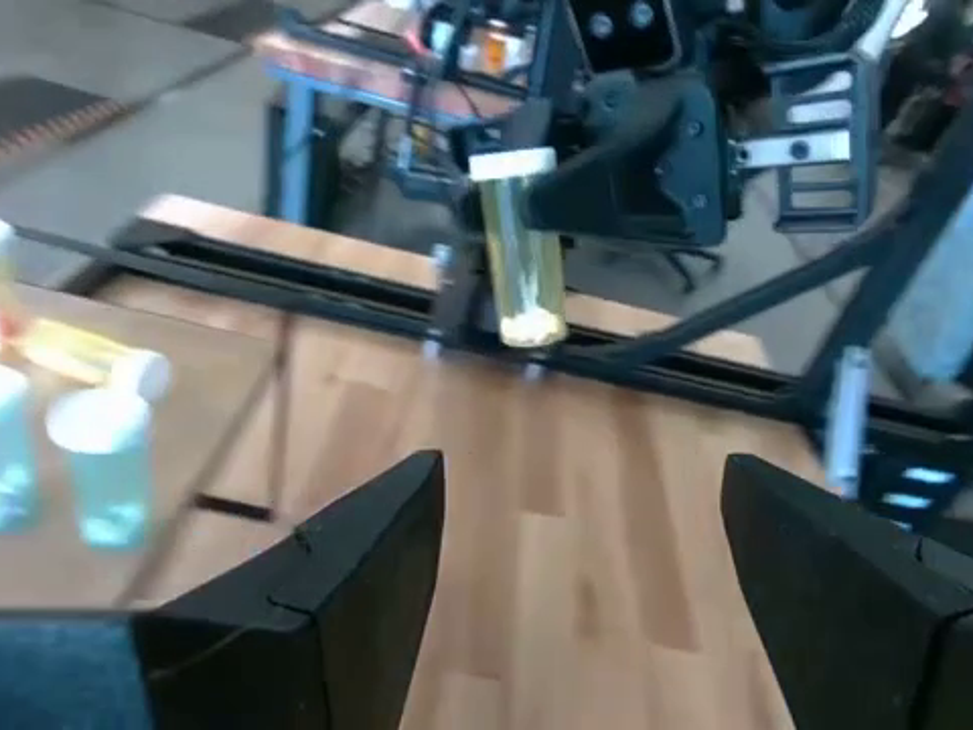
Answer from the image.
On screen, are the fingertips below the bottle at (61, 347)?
yes
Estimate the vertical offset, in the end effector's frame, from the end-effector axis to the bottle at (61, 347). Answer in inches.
1.8 in down
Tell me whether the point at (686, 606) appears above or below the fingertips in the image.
below
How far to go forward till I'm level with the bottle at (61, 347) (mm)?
roughly 214 mm
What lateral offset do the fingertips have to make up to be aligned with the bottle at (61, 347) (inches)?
9.8 in to the left
